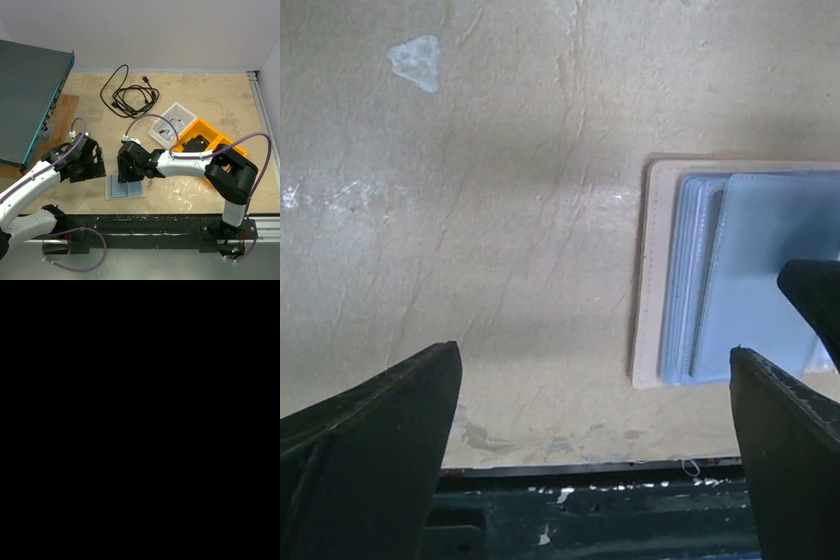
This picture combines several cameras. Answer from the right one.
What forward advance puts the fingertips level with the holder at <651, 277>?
approximately 66 millimeters
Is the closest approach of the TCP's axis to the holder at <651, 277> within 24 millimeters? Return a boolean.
false
